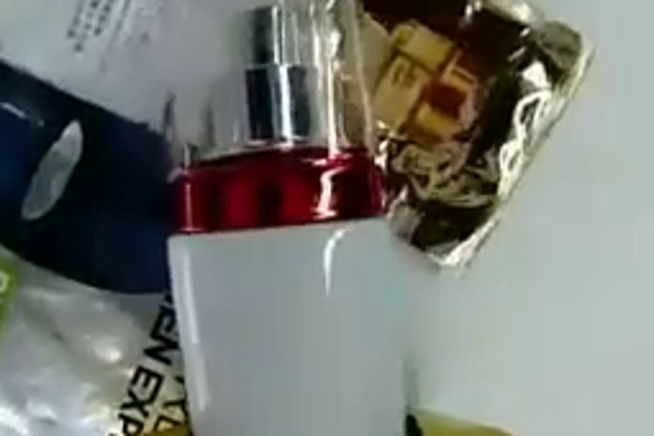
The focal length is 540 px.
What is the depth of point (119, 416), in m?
0.12
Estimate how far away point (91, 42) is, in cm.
12.0
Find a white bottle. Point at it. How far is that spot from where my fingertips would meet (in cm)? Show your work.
Where the fingertips would meet: at (346, 406), depth ≈ 12.8 cm
White bottle: at (288, 275), depth ≈ 8.5 cm
Forward = object depth − fingertip depth = 8.5 − 12.8 = -4.3 cm
Right of the fingertips ≈ -1.3 cm
Down from the fingertips ≈ -4.1 cm
Straight-line distance = √(forward² + right² + down²) = √((-4.3)² + (-1.3)² + (-4.1)²) = 6.1 cm
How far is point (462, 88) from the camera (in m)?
0.12
